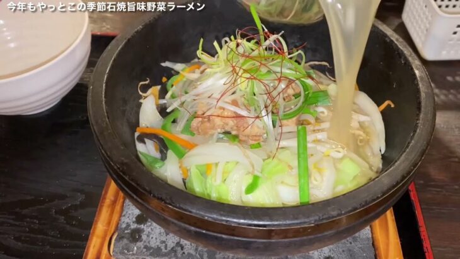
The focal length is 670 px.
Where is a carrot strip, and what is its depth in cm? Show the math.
Pixel: (167, 136)
Opposite edges: (137, 127), (196, 146)
Size in the image = sqrt((196 - 137)^2 + (146 - 127)^2) = 62 px
Real size: about 4.2 cm
Distance = focal length * real size / size in the image = 670 * 4.2 / 62 = 45.4 cm
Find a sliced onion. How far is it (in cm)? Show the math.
Pixel: (221, 156)
Opposite edges: (185, 154), (261, 159)
Size in the image = sqrt((261 - 185)^2 + (159 - 154)^2) = 76 px
Real size: about 4.9 cm
Distance = focal length * real size / size in the image = 670 * 4.9 / 76 = 43.2 cm
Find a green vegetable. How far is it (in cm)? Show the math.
Pixel: (302, 165)
Opposite edges: (301, 126), (304, 203)
Size in the image = sqrt((304 - 301)^2 + (203 - 126)^2) = 77 px
Real size: about 4.9 cm
Distance = focal length * real size / size in the image = 670 * 4.9 / 77 = 42.6 cm
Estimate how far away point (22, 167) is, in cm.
50.0
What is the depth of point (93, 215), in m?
0.47
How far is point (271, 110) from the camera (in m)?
0.46
